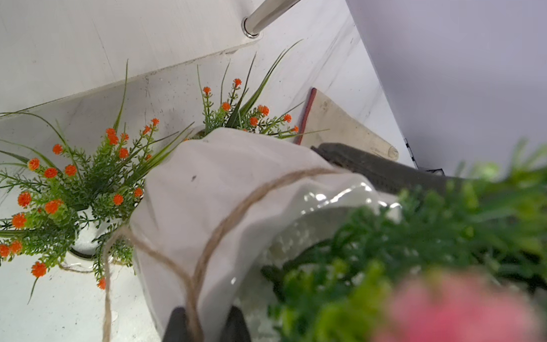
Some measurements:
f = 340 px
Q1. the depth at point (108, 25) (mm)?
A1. 351 mm

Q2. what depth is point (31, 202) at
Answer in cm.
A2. 21.5 cm

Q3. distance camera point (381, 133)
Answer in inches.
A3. 28.2 in

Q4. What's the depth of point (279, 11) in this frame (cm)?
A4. 42.6 cm

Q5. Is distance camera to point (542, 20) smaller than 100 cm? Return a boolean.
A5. true

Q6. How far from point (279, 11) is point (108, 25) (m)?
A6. 0.214 m

